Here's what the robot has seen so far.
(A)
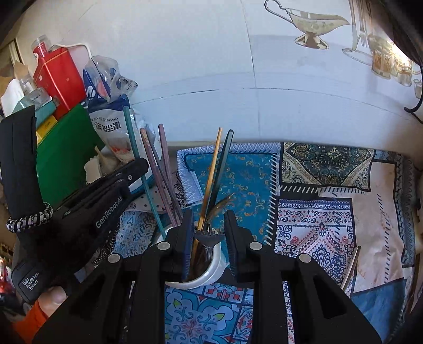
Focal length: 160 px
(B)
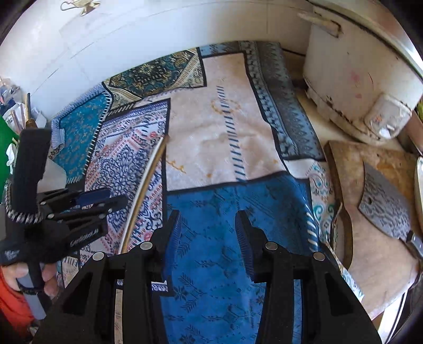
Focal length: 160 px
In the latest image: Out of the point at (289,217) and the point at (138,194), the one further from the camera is the point at (138,194).
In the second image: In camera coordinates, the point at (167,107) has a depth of 0.285 m.
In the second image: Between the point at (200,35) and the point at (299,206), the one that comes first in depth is the point at (299,206).
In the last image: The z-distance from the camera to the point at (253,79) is 0.280 m.
